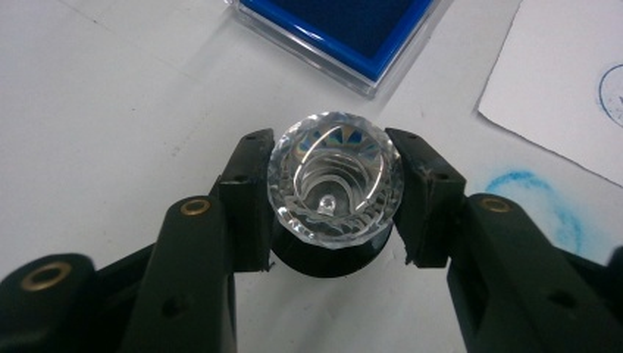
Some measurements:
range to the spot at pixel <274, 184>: 3.6 inches
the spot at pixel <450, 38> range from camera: 6.6 inches
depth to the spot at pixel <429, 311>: 5.3 inches
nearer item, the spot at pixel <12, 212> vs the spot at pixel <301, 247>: The spot at pixel <301, 247>
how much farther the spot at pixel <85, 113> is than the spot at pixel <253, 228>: 2.9 inches
